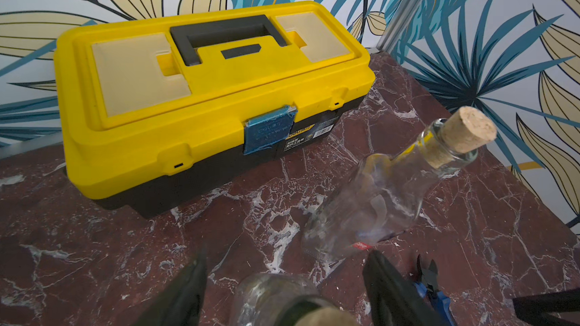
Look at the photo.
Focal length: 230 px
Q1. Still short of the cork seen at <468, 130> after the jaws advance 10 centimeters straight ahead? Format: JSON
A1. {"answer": false}

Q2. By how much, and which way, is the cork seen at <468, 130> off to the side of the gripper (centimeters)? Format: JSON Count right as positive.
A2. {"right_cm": 9.9}

